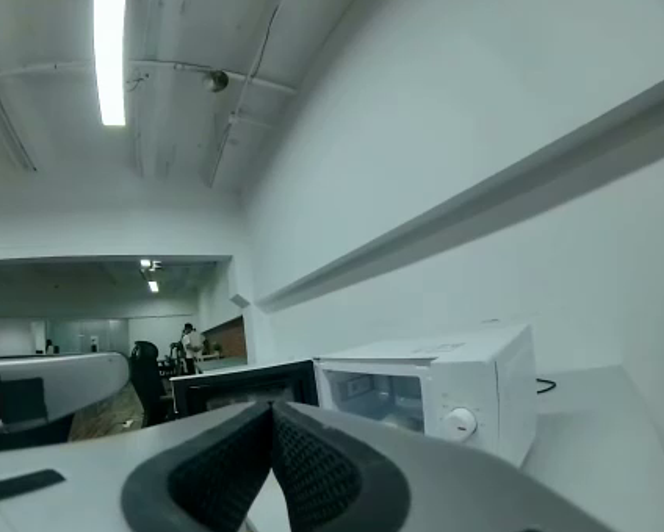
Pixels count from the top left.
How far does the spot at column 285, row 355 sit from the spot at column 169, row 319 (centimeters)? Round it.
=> approximately 340 cm
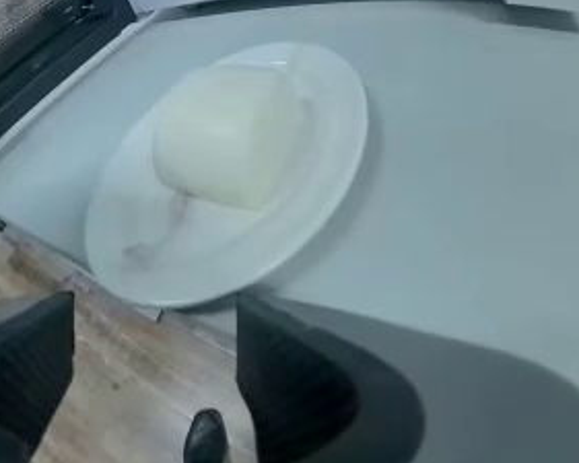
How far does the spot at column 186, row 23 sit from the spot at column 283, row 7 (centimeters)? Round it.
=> approximately 10 cm
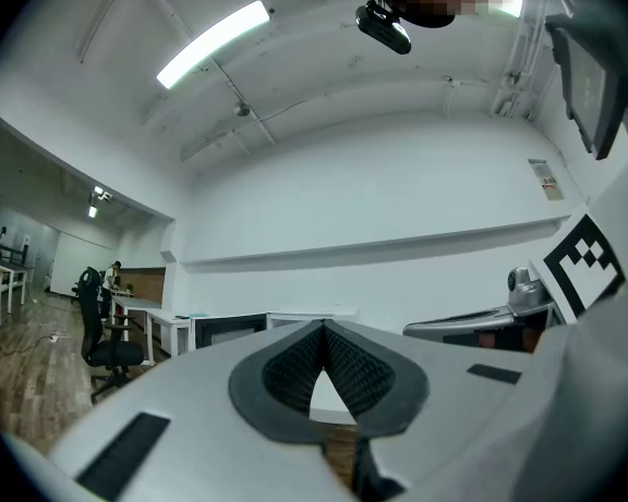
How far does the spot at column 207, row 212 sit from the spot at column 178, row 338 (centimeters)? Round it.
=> approximately 163 cm
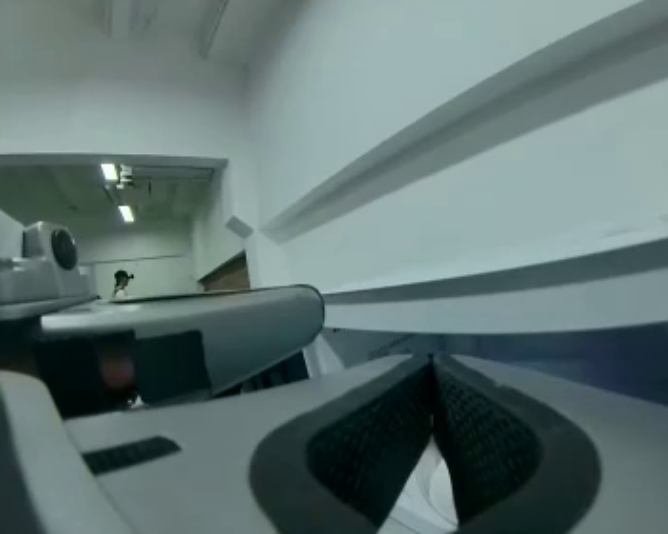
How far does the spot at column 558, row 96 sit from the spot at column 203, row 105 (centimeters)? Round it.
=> approximately 260 cm
